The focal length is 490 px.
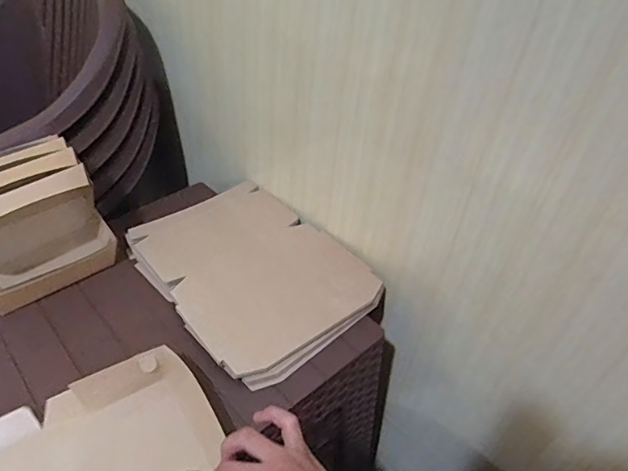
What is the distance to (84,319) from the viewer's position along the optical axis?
62.9 centimetres

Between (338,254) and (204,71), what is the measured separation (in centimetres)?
38.5

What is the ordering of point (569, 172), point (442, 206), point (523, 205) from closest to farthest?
point (569, 172) < point (523, 205) < point (442, 206)

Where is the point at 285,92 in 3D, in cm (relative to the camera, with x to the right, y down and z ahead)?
(-4.1, -20.4, 69.7)

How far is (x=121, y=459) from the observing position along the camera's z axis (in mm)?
503

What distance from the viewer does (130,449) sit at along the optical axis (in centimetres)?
51.0

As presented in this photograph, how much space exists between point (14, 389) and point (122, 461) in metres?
0.167

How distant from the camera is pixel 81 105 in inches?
27.98

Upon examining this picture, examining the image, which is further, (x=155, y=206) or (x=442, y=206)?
(x=155, y=206)

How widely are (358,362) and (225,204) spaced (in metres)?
0.334

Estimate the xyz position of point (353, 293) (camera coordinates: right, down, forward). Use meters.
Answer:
(0.053, 0.079, 0.677)

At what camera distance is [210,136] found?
0.890 meters

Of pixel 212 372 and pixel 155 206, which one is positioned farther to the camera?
pixel 155 206

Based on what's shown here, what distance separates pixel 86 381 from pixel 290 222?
0.383 metres

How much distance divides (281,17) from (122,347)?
47.1 cm

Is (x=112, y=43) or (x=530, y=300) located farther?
(x=112, y=43)

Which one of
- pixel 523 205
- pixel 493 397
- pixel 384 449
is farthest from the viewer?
pixel 384 449

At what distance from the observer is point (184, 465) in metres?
0.503

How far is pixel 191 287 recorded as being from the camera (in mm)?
660

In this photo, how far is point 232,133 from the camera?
0.835 m

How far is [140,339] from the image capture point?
613 mm

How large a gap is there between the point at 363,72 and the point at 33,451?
0.559 m

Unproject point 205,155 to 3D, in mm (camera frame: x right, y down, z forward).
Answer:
(-208, -154, 927)
